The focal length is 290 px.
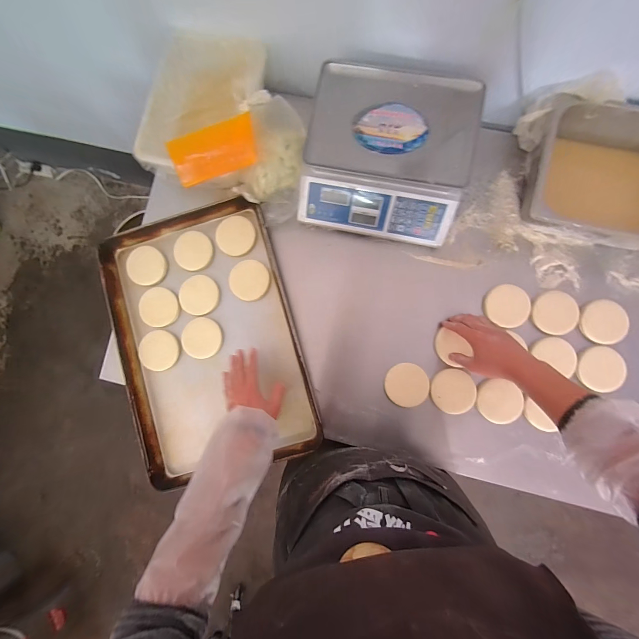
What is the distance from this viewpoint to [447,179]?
590 millimetres

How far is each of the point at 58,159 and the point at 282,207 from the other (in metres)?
1.717

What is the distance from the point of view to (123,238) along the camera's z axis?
699 mm

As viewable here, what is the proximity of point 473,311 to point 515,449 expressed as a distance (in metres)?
0.328

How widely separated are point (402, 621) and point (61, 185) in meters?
2.288

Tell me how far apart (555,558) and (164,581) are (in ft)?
5.979

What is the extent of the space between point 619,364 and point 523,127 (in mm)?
556

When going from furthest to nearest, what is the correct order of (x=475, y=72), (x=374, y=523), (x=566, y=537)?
(x=566, y=537) → (x=475, y=72) → (x=374, y=523)

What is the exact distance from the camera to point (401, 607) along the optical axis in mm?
194

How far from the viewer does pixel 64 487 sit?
150.9 cm

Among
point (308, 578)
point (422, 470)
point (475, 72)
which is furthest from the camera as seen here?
point (475, 72)

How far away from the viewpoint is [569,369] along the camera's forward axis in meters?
0.633

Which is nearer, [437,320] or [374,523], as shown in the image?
[374,523]

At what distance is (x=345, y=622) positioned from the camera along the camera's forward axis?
199mm

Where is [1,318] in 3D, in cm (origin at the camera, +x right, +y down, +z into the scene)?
(-180.1, -0.1, 158.7)

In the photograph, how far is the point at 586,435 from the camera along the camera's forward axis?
380 mm

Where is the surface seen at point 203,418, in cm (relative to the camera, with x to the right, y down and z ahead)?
(-28.3, 24.3, 68.5)

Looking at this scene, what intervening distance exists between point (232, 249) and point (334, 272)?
258 mm

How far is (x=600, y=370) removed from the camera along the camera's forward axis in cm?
63.0

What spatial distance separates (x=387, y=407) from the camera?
2.571 feet

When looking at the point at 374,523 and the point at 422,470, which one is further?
the point at 422,470

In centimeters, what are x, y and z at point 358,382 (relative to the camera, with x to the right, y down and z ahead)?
(10.9, 18.0, 81.2)

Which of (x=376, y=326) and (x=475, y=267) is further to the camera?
(x=376, y=326)
